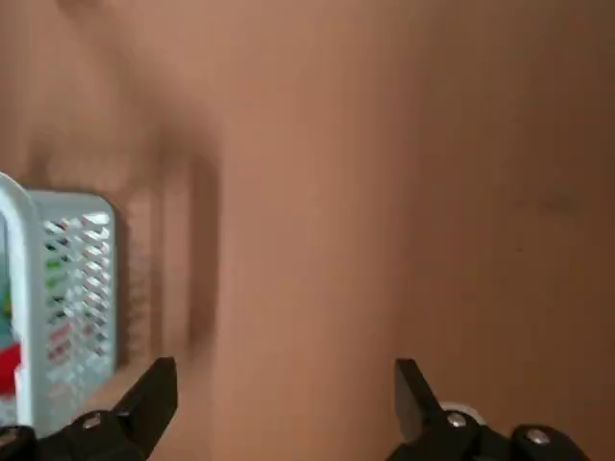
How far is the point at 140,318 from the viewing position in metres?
0.504

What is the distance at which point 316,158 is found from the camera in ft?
1.493

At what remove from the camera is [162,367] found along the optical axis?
130 mm

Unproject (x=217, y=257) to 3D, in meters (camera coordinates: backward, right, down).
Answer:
(-0.483, -0.118, 0.033)

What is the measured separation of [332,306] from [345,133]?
216 millimetres

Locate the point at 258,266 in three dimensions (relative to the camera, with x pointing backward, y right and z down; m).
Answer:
(-0.478, -0.065, 0.044)

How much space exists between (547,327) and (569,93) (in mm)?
273

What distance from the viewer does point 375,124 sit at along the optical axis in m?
0.443

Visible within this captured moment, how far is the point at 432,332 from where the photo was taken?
463mm

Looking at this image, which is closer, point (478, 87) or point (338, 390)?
point (478, 87)

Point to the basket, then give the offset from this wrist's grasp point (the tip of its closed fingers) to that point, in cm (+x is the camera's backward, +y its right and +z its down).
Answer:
[67,306], offset (-19.7, -22.2, 1.7)

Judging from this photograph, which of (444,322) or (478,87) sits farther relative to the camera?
(444,322)

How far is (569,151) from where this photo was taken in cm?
42.3

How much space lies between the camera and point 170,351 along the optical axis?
1.655ft

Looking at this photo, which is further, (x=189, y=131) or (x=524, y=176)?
(x=189, y=131)

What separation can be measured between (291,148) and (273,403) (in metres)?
0.337

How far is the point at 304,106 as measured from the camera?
450mm

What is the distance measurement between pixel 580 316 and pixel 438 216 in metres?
0.208
